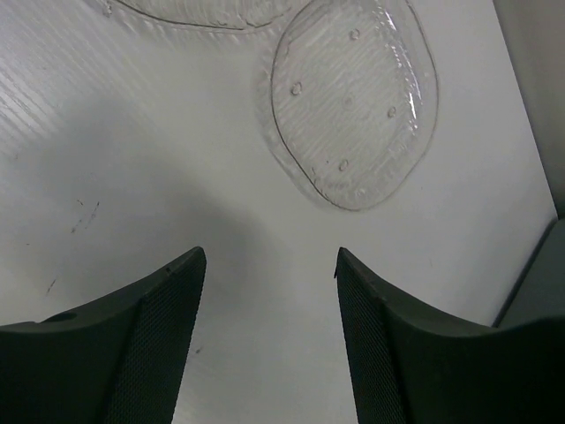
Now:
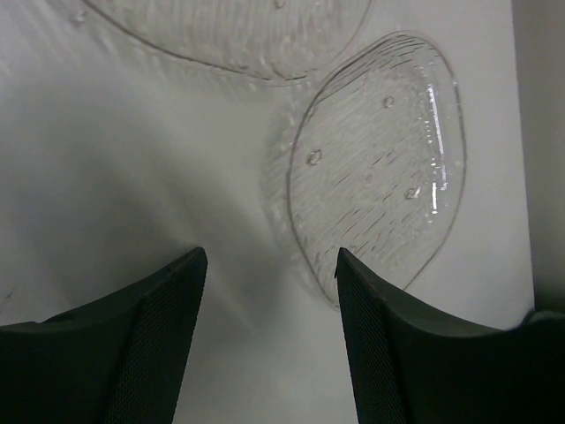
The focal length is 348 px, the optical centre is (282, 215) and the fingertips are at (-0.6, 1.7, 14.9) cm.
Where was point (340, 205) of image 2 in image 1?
[327, 126]
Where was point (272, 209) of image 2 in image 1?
[268, 134]
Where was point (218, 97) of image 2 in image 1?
[211, 52]
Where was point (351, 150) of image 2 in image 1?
[328, 80]
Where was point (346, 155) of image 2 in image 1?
[324, 85]
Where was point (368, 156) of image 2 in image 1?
[345, 83]
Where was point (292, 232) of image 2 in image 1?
[288, 152]
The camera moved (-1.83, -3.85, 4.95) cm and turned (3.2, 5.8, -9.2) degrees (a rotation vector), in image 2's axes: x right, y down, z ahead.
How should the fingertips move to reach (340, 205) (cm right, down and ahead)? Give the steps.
Same point in image 1: (327, 126)
Lens distortion: small
Without the rotation = (327, 126) rotated by (-3.2, -5.8, 9.2) degrees = (303, 152)
Disparity in y = 152 - 205 = -53 px
Pixels from centre = 152 - 215 = -63 px
Depth = (focal length * move down - pixels from centre * move ahead) / disparity = (348 * (-3.85) - (-63) * 4.95) / (-53) = (-1339.8 - (-311.85)) / (-53) = -1027.95 / (-53) = 19.4 cm
Right of the camera = (x - centre x) * depth / focal length = (340 - 282) * 19.4 / 348 = 3.2 cm
Down from the camera = (y - centre y) * depth / focal length = (205 - 215) * 19.4 / 348 = -0.6 cm
From the fingertips = (right, down, depth) - fingertips = (3.2, -0.6, 19.4) - (-0.6, 1.7, 14.9) = (3.8, -2.3, 4.5) cm
Is that point where the fingertips would close? no
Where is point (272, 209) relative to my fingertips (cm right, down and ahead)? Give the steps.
Same point in image 1: (268, 134)
Lens distortion: small
Without the rotation = (268, 134) rotated by (-3.2, -5.8, 9.2) degrees = (245, 150)
Disparity in y = 150 - 209 = -59 px
Pixels from centre = 150 - 215 = -65 px
Depth = (focal length * move down - pixels from centre * move ahead) / disparity = (348 * (-3.85) - (-65) * 4.95) / (-59) = (-1339.8 - (-321.75)) / (-59) = -1018.05 / (-59) = 17.3 cm
Right of the camera = (x - centre x) * depth / focal length = (272 - 282) * 17.3 / 348 = -0.5 cm
Down from the camera = (y - centre y) * depth / focal length = (209 - 215) * 17.3 / 348 = -0.3 cm
From the fingertips = (right, down, depth) - fingertips = (-0.5, -0.3, 17.3) - (-0.6, 1.7, 14.9) = (0.1, -2.0, 2.4) cm
Is that point where the fingertips would close? no
